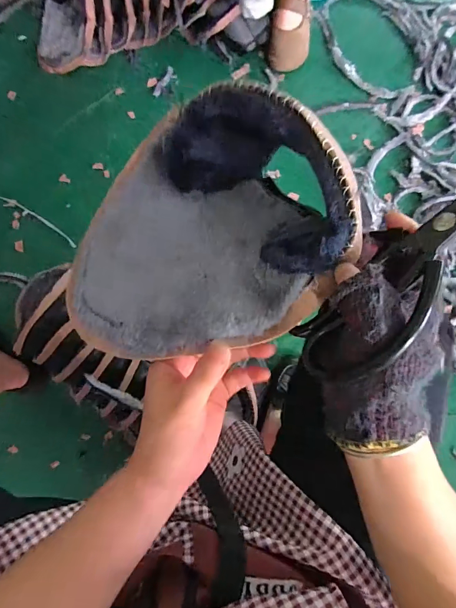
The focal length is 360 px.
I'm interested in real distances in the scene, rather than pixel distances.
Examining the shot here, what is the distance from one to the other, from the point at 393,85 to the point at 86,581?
3.477 feet

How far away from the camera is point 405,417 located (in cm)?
21.9

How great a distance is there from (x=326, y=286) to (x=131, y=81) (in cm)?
88.4

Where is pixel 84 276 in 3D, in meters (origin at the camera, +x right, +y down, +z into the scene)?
(-0.120, -0.023, 0.300)

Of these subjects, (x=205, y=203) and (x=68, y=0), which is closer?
(x=205, y=203)

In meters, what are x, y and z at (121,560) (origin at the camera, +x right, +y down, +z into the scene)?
(-0.074, 0.178, 0.248)

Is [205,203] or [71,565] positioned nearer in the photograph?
[71,565]

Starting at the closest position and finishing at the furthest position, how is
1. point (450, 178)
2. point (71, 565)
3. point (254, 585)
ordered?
point (71, 565) < point (254, 585) < point (450, 178)

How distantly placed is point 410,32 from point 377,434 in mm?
1057

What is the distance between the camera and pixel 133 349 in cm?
25.3

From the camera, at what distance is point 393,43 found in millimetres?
883

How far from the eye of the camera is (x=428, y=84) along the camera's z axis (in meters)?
0.859

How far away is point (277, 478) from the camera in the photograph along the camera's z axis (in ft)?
1.212

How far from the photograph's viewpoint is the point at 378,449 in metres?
0.229

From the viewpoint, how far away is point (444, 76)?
0.859m

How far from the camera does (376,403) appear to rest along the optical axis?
215 mm

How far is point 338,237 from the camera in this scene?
217 millimetres

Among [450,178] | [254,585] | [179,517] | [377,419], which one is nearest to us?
[377,419]

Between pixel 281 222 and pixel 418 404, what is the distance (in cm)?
15.9

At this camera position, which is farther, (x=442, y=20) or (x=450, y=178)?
(x=442, y=20)

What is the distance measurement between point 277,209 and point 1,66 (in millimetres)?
936

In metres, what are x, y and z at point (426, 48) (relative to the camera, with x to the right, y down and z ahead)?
(0.482, -0.621, 0.870)

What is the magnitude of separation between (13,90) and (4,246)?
393mm
